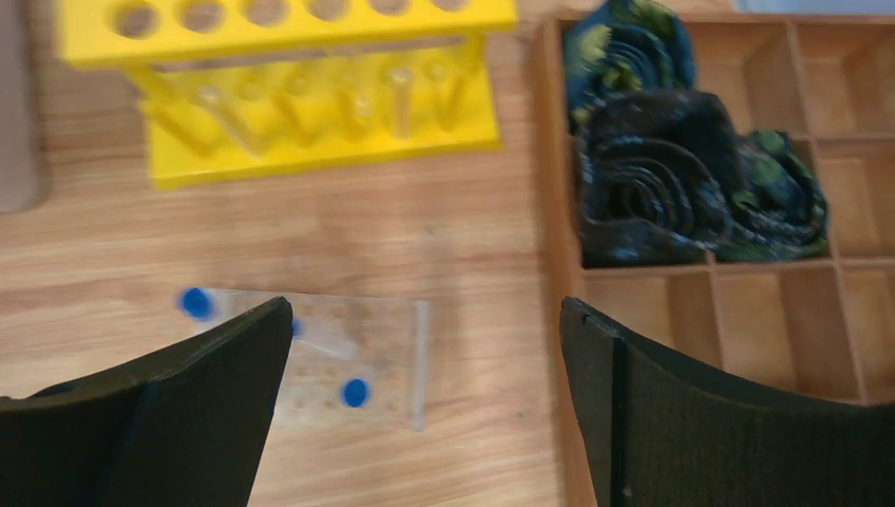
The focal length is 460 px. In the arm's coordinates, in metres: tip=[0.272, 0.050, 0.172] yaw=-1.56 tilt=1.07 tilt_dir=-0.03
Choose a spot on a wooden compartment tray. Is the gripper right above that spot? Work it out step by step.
Wooden compartment tray: at (787, 322)
Going straight down, the gripper lands at: (418, 328)
Error right in the image: about 0.259 m
Error up in the image: about 0.004 m
Image right, in the arm's axes = (cos(yaw), sin(yaw)) = (cos(-1.56), sin(-1.56)) = (0.011, -1.000)
Image up, in the arm's axes = (-sin(yaw), cos(yaw)) = (1.000, 0.011)
Move = error right * image right + error up * image up = 0.259 * (0.011, -1.000) + 0.004 * (1.000, 0.011) = (0.007, -0.259) m
New position = tip + move = (0.272, 0.050) + (0.007, -0.259) = (0.279, -0.209) m
Length of the move = sqrt(0.007^2 + (-0.259)^2) = 0.259 m
Lined up (within 0.02 m)? 0.259 >= 0.02, so no
